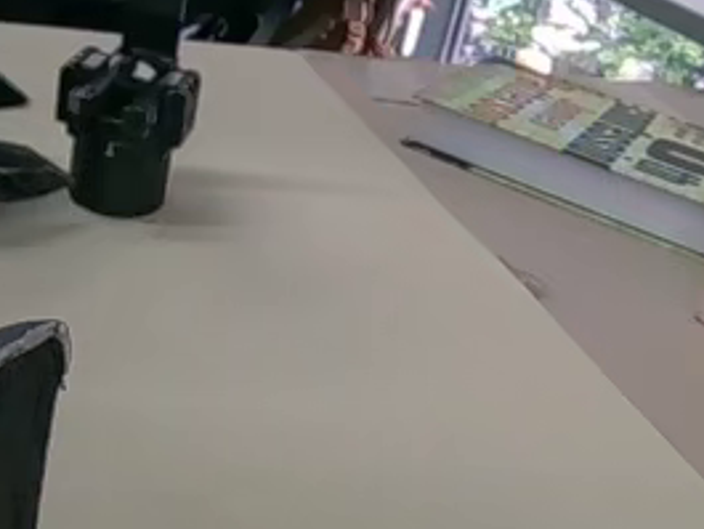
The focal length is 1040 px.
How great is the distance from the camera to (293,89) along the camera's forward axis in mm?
713

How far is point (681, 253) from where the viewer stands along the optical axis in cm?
60.2

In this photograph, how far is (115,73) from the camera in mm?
461

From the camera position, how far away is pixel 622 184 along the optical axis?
0.609 metres

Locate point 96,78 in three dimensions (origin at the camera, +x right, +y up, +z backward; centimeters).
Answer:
(-11.3, 8.2, -45.9)

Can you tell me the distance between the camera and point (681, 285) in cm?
56.2

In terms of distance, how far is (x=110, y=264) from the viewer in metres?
0.448

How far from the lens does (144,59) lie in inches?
18.57

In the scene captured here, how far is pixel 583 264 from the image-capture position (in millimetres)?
559

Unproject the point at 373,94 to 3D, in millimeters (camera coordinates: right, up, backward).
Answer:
(16, 120, -741)

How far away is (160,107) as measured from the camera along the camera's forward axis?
46.4 cm
